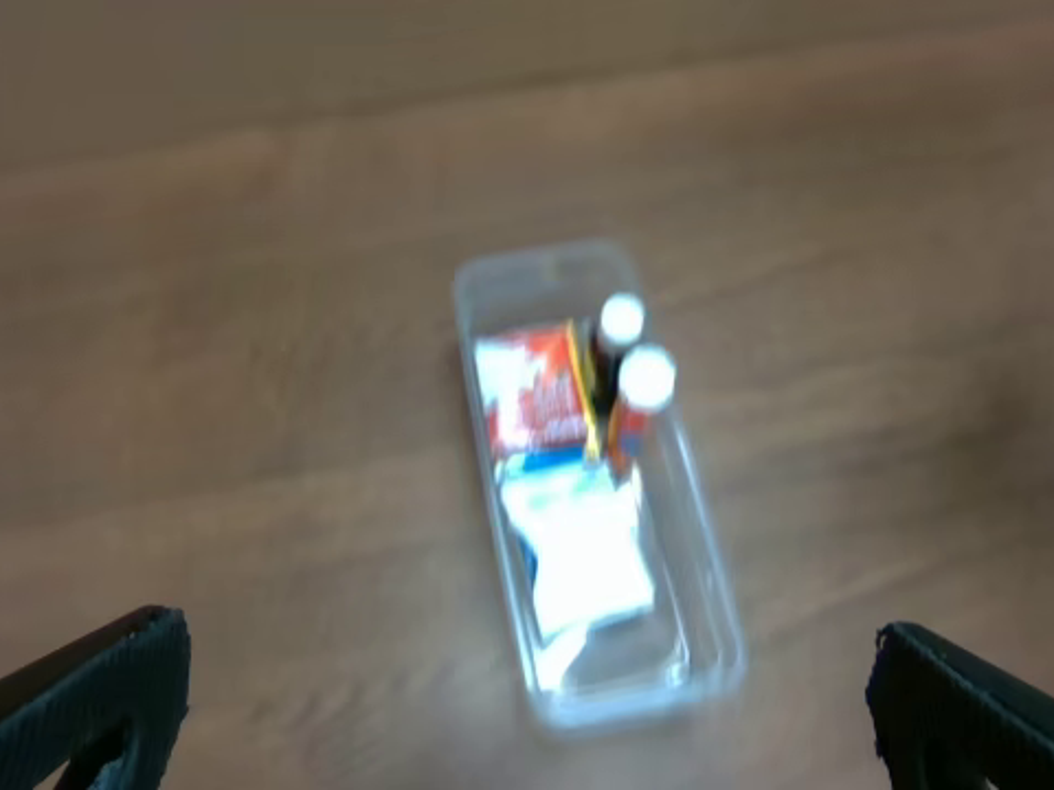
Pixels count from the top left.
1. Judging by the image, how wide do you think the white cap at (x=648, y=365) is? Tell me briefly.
The breadth of the white cap at (x=648, y=365) is about 3.4 centimetres.
